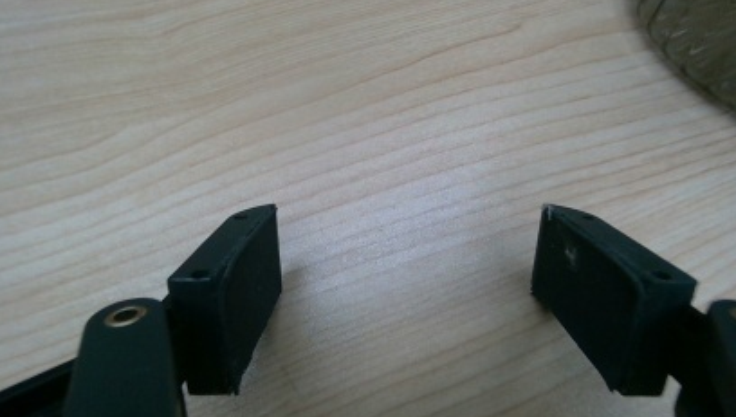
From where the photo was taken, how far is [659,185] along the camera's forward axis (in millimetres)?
119

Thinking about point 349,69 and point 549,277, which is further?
point 349,69

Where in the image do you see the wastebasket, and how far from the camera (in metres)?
(708, 40), 0.137 metres

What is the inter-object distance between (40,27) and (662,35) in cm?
25.1

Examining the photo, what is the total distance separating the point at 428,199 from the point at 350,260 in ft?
0.099

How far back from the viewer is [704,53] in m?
0.138

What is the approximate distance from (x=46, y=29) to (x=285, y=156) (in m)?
0.127

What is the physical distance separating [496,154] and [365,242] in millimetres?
52

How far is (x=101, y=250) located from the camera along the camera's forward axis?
0.365ft

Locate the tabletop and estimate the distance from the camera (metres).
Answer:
(365, 111), 0.136 metres

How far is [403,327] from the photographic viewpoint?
9.9 cm

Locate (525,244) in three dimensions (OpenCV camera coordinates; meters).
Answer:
(0.044, 0.010, 0.110)

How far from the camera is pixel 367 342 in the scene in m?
0.097

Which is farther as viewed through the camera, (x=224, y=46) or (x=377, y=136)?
(x=224, y=46)

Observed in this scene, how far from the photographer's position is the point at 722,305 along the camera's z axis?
2.31 inches

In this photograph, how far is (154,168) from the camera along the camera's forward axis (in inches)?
4.94

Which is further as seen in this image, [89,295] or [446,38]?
[446,38]

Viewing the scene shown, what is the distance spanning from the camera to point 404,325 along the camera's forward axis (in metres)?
0.099

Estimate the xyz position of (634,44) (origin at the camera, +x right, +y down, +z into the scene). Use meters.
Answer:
(0.103, -0.064, 0.151)
